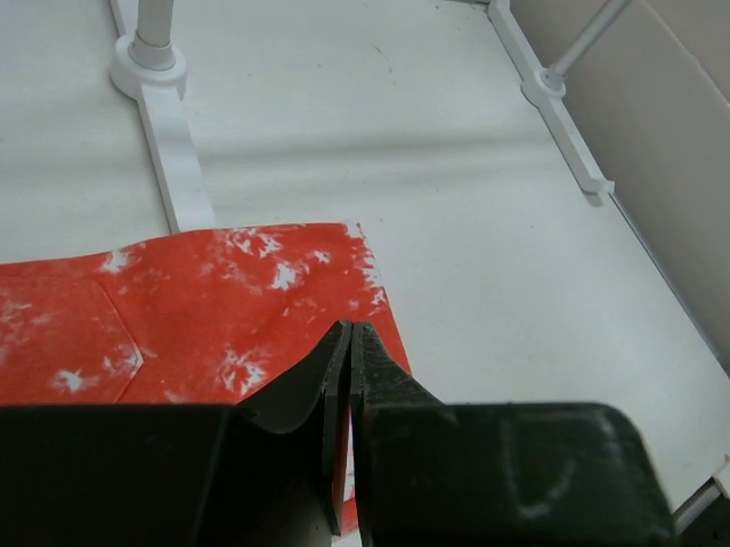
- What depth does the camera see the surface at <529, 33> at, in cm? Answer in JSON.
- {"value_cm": 72.3}
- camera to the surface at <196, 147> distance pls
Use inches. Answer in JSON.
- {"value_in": 15.0}
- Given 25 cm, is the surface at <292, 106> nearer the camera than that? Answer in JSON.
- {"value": false}
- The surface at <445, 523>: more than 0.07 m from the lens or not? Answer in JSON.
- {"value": false}
